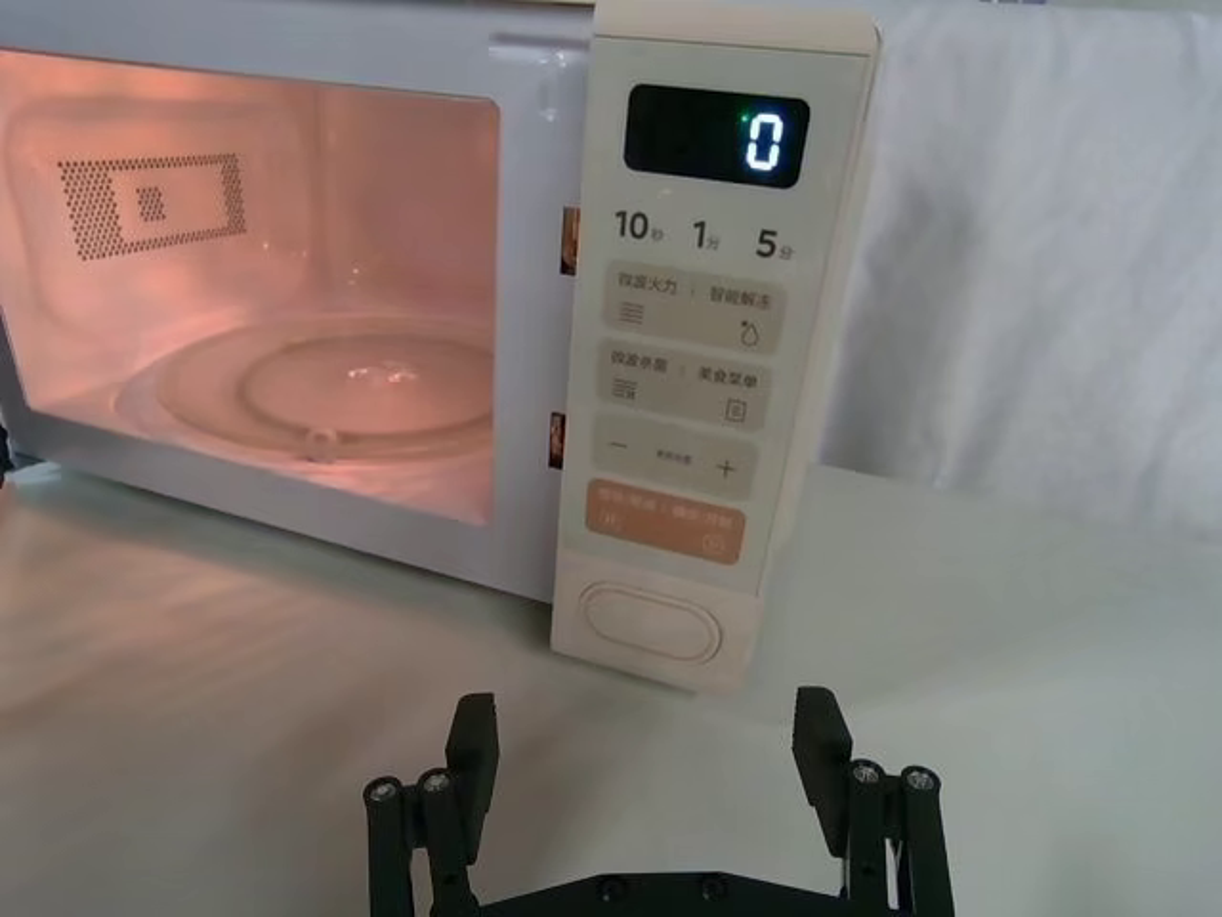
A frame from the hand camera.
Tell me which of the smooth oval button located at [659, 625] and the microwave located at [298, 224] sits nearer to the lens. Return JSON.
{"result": "smooth oval button"}
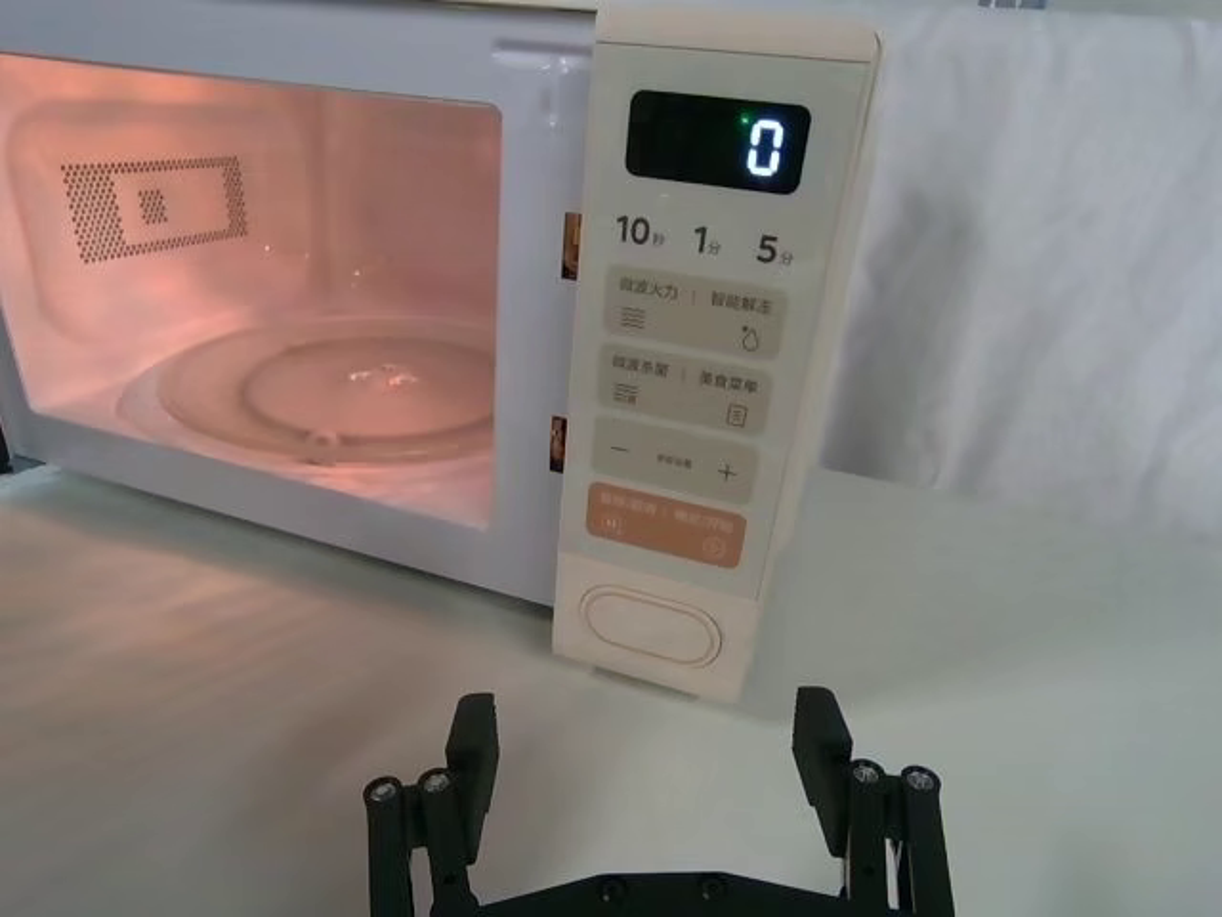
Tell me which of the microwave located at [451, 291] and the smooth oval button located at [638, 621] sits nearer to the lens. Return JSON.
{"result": "smooth oval button"}
